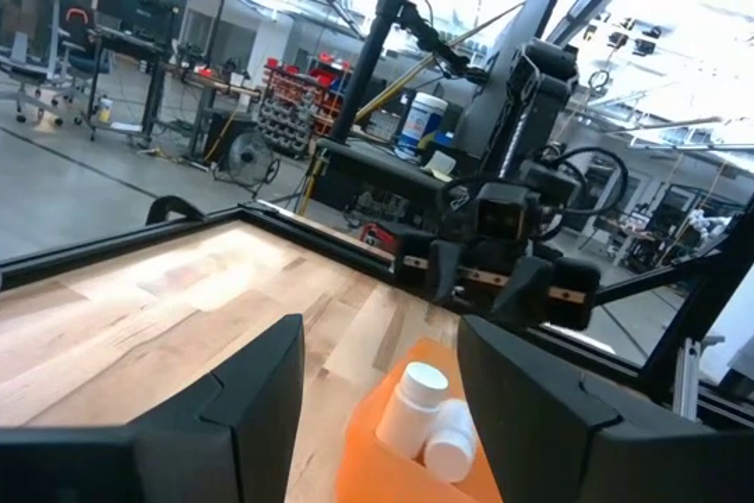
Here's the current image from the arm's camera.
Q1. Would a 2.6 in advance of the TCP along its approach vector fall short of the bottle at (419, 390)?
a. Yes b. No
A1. a. Yes

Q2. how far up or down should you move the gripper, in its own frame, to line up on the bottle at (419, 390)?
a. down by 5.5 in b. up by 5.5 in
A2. a. down by 5.5 in

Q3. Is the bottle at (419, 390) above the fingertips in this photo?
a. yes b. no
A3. b. no

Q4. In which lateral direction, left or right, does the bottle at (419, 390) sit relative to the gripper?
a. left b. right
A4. b. right

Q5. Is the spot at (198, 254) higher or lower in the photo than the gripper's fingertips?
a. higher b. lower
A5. a. higher

